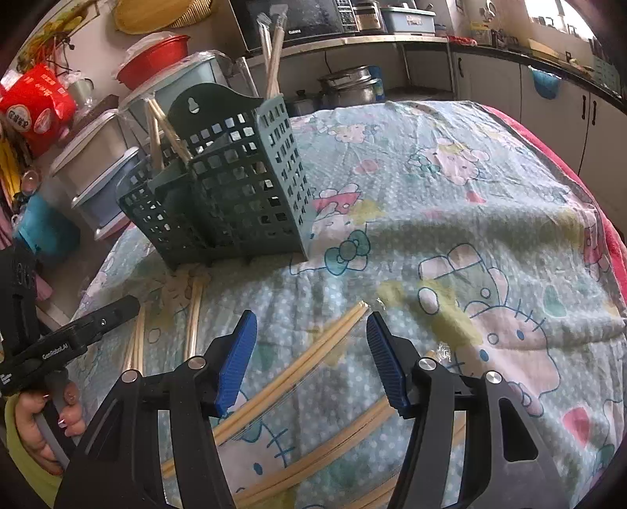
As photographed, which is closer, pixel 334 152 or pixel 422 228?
pixel 422 228

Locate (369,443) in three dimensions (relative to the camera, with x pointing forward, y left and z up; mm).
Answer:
(95, -30, -97)

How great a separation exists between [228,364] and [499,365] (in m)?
0.141

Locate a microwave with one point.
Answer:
(297, 19)

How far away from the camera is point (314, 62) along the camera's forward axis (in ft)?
3.058

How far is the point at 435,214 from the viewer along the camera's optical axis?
17.4cm

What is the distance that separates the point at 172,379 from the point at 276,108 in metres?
0.179

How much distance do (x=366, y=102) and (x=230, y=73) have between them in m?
0.548

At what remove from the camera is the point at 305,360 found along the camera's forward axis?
5.50 inches

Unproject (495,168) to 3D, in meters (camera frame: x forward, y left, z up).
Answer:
(0.212, -0.221, 0.107)

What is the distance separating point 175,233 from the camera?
0.209m

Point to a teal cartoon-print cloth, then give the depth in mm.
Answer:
[450, 204], 186 mm

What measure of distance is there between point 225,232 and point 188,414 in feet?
0.547

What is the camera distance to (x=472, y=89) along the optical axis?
2.867 feet

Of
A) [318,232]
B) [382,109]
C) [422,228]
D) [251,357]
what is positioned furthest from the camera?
[382,109]

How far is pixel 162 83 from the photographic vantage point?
1.520 ft

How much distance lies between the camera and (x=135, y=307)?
159mm

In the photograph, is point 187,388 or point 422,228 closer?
point 187,388

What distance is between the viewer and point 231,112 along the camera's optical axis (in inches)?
7.13
